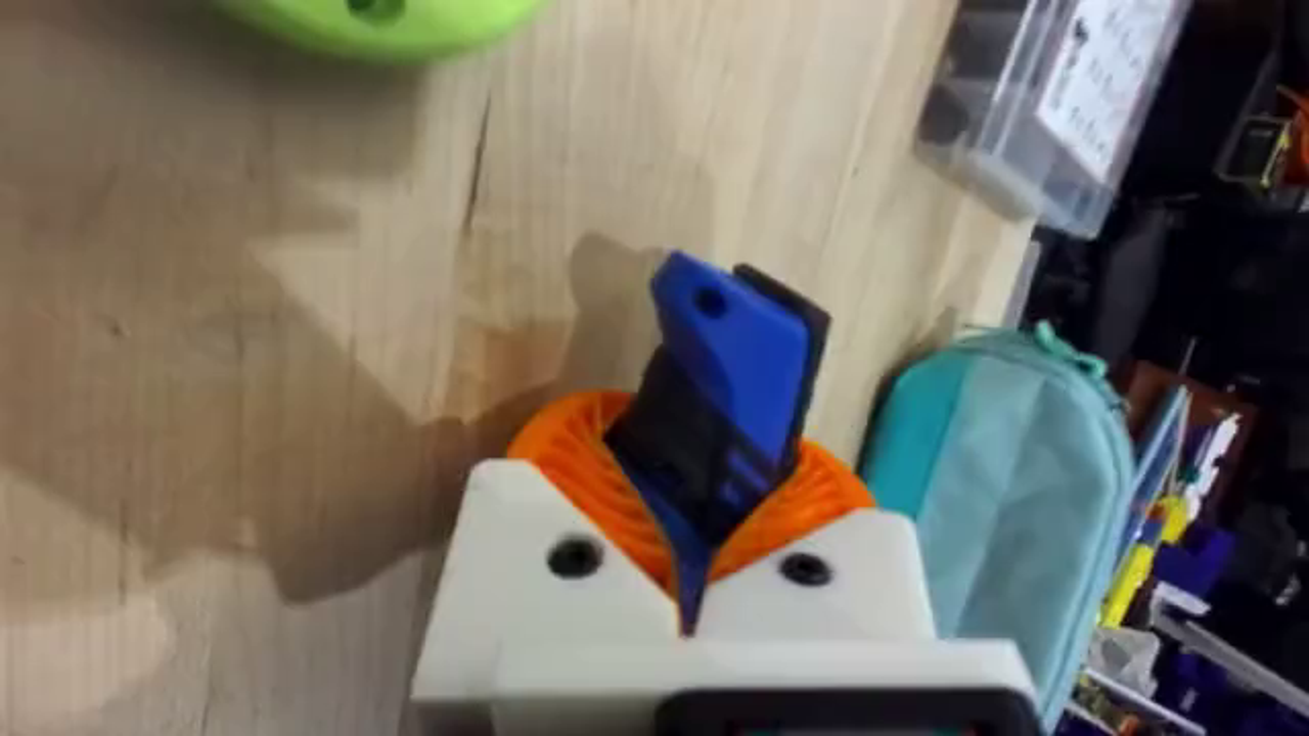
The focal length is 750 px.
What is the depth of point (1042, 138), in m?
0.278
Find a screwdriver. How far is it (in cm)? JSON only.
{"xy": [720, 389], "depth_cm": 17.0}
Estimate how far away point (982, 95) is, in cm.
26.5
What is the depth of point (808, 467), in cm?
17.8
